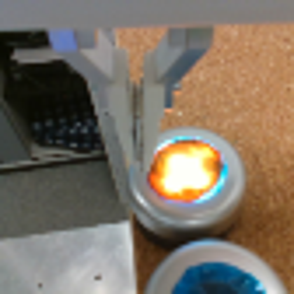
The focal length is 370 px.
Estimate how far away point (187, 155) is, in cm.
20.9
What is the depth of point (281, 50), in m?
0.312
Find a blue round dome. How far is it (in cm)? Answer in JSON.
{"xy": [218, 278], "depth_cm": 16.4}
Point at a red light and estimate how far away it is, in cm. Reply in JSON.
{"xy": [187, 169], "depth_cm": 20.4}
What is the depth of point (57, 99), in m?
1.586
